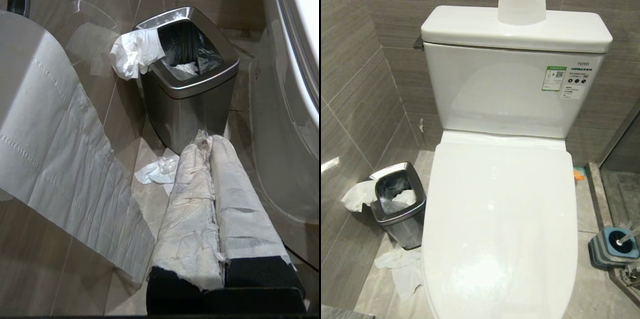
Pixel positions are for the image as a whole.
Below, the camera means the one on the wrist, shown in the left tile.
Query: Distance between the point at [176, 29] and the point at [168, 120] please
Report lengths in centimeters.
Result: about 21.9 cm
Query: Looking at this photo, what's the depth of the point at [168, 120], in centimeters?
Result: about 67.6 cm
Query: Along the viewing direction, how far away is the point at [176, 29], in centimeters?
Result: about 68.1 cm
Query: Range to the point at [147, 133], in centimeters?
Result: about 88.4 cm
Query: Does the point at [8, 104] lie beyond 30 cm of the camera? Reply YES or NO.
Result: NO
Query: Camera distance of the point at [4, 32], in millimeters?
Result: about 175 mm
